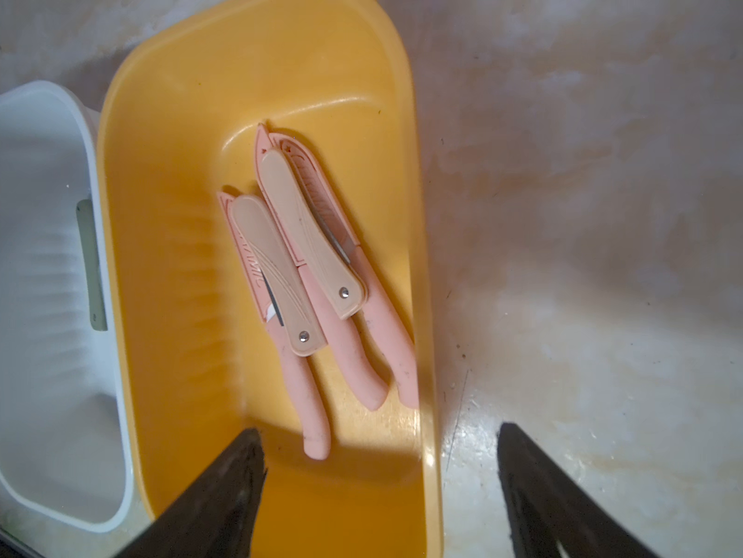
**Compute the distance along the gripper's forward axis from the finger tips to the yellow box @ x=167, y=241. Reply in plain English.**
Still 0.121 metres.

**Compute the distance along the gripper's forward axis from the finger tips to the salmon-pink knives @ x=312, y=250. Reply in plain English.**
Still 0.115 metres.

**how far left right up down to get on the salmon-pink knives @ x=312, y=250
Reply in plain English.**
Shift it 0.039 metres left and 0.015 metres up.

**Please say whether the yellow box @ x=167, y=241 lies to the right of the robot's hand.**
nope

